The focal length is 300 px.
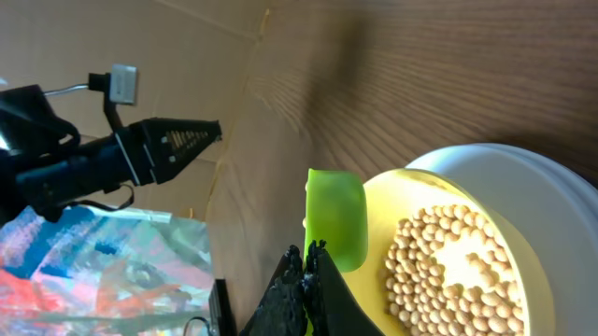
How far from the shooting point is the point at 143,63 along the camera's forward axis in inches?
30.32

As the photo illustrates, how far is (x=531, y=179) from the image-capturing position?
0.487 feet

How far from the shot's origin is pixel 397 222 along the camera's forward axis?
201 mm

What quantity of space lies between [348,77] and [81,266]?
1.018 m

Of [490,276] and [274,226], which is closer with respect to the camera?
[490,276]

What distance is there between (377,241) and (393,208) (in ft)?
0.090

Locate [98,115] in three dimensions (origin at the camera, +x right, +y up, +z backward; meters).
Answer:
(-0.517, 0.134, -0.787)

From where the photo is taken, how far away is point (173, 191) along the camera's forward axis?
94.9 centimetres

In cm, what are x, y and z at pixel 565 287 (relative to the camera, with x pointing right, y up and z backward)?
(11.5, -5.1, -12.8)

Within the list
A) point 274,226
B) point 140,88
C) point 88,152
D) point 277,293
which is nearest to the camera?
point 277,293

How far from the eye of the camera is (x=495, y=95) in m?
0.211

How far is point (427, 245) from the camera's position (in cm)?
18.1

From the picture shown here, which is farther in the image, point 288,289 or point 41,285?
point 41,285

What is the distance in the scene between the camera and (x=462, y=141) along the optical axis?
227 millimetres

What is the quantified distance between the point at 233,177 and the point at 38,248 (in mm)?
636

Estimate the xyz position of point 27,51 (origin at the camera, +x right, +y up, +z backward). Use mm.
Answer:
(-616, 263, -690)

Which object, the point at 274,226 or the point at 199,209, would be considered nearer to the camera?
the point at 274,226

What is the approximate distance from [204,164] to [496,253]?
89.1cm

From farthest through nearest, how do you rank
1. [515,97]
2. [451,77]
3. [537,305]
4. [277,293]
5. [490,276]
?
[451,77] > [515,97] > [490,276] > [537,305] > [277,293]

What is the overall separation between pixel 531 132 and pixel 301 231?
29.0cm

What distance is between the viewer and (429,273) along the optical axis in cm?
17.7

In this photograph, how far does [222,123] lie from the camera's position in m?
0.895

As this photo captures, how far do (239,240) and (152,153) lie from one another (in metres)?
0.372
